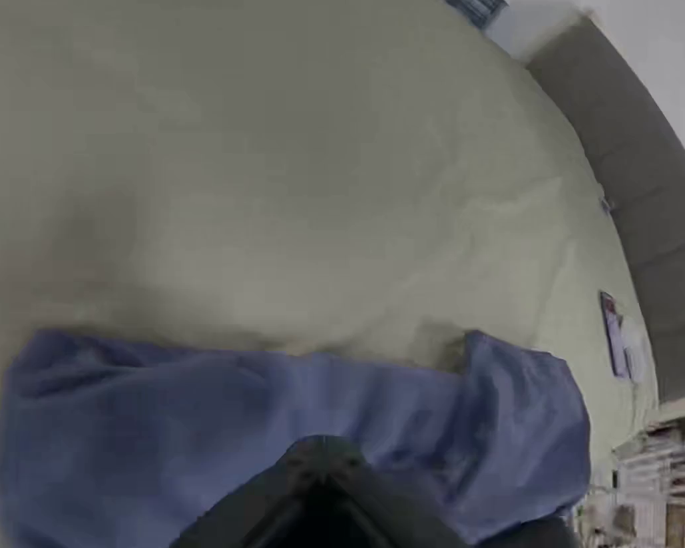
camera to the point at 198,52 distance pls Answer: 24.4 cm
Estimate the camera's range to the point at 274,244. Answer: 23.0 cm
What distance is the point at 381,329 from the camera at? Answer: 26.0 cm
What's the as-the-crow-flies distance from the point at 274,244 to the point at 646,178? Answer: 97.9 cm
Which one is closer up, the point at 235,301 or the point at 373,10? Answer: the point at 235,301
Give me the range from the camera to the point at 56,141. Answer: 16.3 cm
Straight-line distance, the point at 373,10 to the point at 235,301? Answer: 51.7 cm
